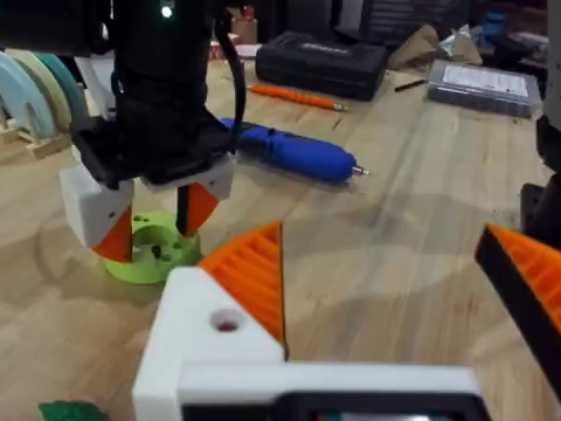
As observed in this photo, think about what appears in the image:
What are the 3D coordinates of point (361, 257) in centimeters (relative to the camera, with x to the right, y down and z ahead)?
(8.3, 4.8, 43.1)

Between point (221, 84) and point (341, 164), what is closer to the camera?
point (341, 164)

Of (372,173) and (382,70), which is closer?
(372,173)

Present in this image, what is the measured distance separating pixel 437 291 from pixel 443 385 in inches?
12.56

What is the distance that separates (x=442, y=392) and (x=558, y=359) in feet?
0.24

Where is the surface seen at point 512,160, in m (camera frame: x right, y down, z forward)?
(0.346, -0.074, 0.633)

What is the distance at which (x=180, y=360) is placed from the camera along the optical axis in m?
0.11

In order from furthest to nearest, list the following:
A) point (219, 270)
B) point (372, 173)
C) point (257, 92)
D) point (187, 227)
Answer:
point (257, 92) → point (372, 173) → point (187, 227) → point (219, 270)

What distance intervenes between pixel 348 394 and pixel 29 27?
0.25 metres

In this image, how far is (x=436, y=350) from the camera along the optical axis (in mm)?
345

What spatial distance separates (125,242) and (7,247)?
142 millimetres

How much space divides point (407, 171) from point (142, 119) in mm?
407

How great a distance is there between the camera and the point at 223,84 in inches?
31.60

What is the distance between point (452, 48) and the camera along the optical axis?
1.41 meters

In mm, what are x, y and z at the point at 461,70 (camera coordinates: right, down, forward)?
(371, -287, 875)

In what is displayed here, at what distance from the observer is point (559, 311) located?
154 mm

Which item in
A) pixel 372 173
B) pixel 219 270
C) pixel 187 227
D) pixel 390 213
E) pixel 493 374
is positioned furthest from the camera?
pixel 372 173

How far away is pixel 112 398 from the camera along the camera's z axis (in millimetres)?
293

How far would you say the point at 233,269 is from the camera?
0.521ft

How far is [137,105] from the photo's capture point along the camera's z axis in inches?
10.52

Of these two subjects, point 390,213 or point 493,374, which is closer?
point 493,374

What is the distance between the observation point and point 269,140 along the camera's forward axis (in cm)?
54.8

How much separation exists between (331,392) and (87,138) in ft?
0.82
